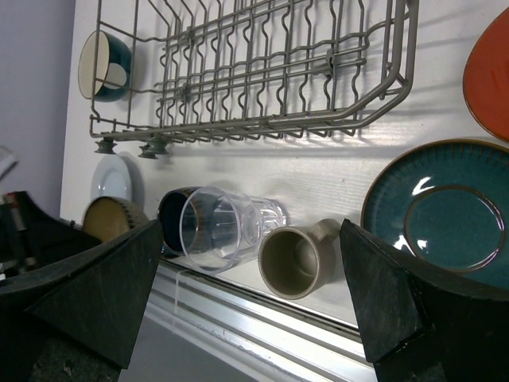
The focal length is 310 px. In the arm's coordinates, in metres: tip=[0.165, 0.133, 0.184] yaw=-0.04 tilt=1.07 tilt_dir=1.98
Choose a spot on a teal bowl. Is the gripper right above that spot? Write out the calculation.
Teal bowl: at (437, 203)
Going straight down, the gripper lands at: (373, 215)
Error right in the image: about 0.051 m
Error up in the image: about 0.011 m
Image right, in the arm's axes = (cos(yaw), sin(yaw)) = (cos(-0.04), sin(-0.04)) = (0.999, -0.040)
Image up, in the arm's axes = (-sin(yaw), cos(yaw)) = (0.040, 0.999)
Move = error right * image right + error up * image up = 0.051 * (0.999, -0.040) + 0.011 * (0.040, 0.999) = (0.051, 0.009) m
Target = tip + move = (0.165, 0.133) + (0.051, 0.009) = (0.216, 0.142) m
Distance to move = sqrt(0.051^2 + 0.009^2) = 0.052 m
Lined up (within 0.02 m)? 0.052 >= 0.02, so no
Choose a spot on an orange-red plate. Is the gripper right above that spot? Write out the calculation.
Orange-red plate: at (487, 69)
Going straight down, the gripper lands at: (373, 215)
Error right in the image: about 0.086 m
Error up in the image: about 0.110 m
Image right, in the arm's axes = (cos(yaw), sin(yaw)) = (cos(-0.04), sin(-0.04)) = (0.999, -0.040)
Image up, in the arm's axes = (-sin(yaw), cos(yaw)) = (0.040, 0.999)
Move = error right * image right + error up * image up = 0.086 * (0.999, -0.040) + 0.110 * (0.040, 0.999) = (0.090, 0.106) m
Target = tip + move = (0.165, 0.133) + (0.090, 0.106) = (0.255, 0.239) m
Distance to move = sqrt(0.090^2 + 0.106^2) = 0.139 m
Lined up (within 0.02 m)? 0.139 >= 0.02, so no
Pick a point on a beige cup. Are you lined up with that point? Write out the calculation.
Beige cup: at (297, 256)
Going straight down, the gripper lands at: (373, 215)
Error right in the image: about -0.080 m
Error up in the image: about -0.046 m
Image right, in the arm's axes = (cos(yaw), sin(yaw)) = (cos(-0.04), sin(-0.04)) = (0.999, -0.040)
Image up, in the arm's axes = (-sin(yaw), cos(yaw)) = (0.040, 0.999)
Move = error right * image right + error up * image up = -0.080 * (0.999, -0.040) + (-0.046) * (0.040, 0.999) = (-0.082, -0.043) m
Target = tip + move = (0.165, 0.133) + (-0.082, -0.043) = (0.083, 0.090) m
Distance to move = sqrt((-0.082)^2 + (-0.043)^2) = 0.093 m
Lined up (within 0.02 m)? 0.093 >= 0.02, so no
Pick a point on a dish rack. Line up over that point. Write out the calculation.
Dish rack: at (255, 69)
Going straight down, the gripper lands at: (373, 215)
Error right in the image: about -0.143 m
Error up in the image: about 0.171 m
Image right, in the arm's axes = (cos(yaw), sin(yaw)) = (cos(-0.04), sin(-0.04)) = (0.999, -0.040)
Image up, in the arm's axes = (-sin(yaw), cos(yaw)) = (0.040, 0.999)
Move = error right * image right + error up * image up = -0.143 * (0.999, -0.040) + 0.171 * (0.040, 0.999) = (-0.136, 0.177) m
Target = tip + move = (0.165, 0.133) + (-0.136, 0.177) = (0.029, 0.310) m
Distance to move = sqrt((-0.136)^2 + 0.177^2) = 0.223 m
Lined up before moving (within 0.02 m)? 0.223 >= 0.02, so no
